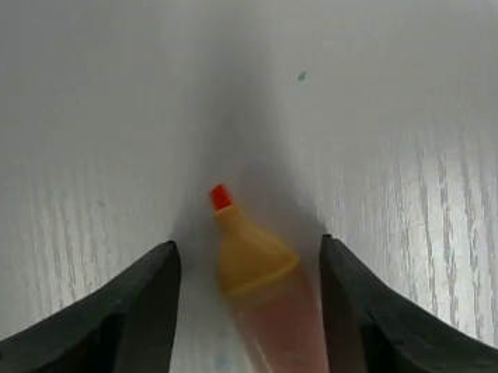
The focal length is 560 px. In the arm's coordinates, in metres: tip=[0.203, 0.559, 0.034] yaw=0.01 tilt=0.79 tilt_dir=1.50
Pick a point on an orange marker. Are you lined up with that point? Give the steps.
Orange marker: at (268, 290)
Where the gripper would land if lowered vertically: (249, 250)
Offset right in the image: about 0.004 m
Offset up in the image: about -0.009 m
Image right, in the arm's axes = (cos(yaw), sin(yaw)) = (cos(0.01), sin(0.01)) = (1.000, 0.010)
Image up, in the arm's axes = (-sin(yaw), cos(yaw)) = (-0.010, 1.000)
Move = offset right * image right + offset up * image up = 0.004 * (1.000, 0.010) + (-0.009) * (-0.010, 1.000) = (0.004, -0.009) m
Goal = tip + move = (0.203, 0.559) + (0.004, -0.009) = (0.207, 0.550) m
Distance to move = sqrt(0.004^2 + (-0.009)^2) = 0.010 m
Lined up (within 0.02 m)? 0.010 < 0.02, so yes
